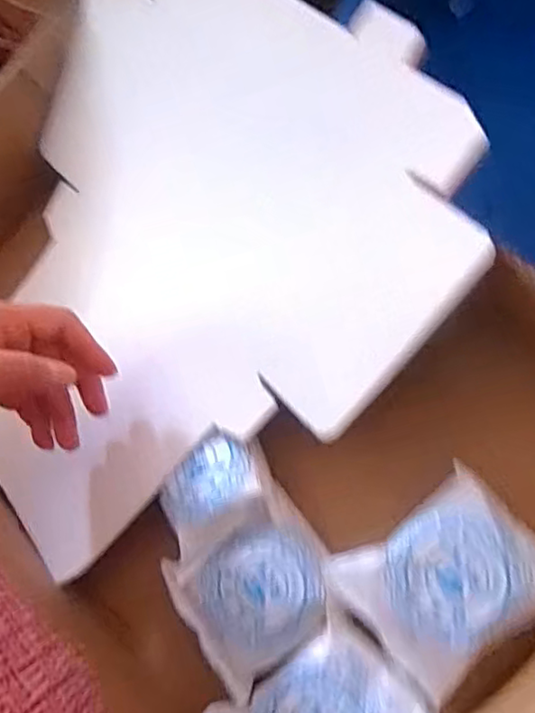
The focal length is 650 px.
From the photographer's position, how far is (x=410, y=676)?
0.331 metres

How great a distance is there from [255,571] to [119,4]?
1.114ft

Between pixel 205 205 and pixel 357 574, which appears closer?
pixel 357 574

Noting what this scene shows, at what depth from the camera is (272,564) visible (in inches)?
13.68

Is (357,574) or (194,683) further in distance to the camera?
(194,683)

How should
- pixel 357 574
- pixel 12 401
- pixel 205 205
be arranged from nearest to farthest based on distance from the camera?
pixel 357 574
pixel 12 401
pixel 205 205

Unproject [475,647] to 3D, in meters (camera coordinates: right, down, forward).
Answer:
(0.101, 0.144, 0.329)

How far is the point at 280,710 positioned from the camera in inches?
13.06

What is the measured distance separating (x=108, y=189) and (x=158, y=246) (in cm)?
5.2

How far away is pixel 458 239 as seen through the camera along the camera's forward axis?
30.7 centimetres

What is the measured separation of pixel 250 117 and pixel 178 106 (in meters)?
0.054

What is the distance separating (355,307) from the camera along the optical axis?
1.151 feet

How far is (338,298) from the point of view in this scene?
0.361 m

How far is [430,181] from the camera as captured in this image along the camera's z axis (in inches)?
12.24

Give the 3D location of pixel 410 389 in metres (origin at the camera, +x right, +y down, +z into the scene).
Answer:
(0.081, 0.019, 0.383)

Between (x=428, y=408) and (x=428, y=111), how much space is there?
0.162 m

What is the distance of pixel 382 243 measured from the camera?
0.339m

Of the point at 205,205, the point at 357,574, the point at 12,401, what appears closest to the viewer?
the point at 357,574

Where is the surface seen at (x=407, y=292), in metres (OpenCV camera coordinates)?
(0.068, -0.031, 0.327)

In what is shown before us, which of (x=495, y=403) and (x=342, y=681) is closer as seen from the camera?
(x=342, y=681)

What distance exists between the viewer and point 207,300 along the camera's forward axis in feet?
1.399

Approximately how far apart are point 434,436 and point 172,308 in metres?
0.185

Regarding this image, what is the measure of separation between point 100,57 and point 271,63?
0.395ft
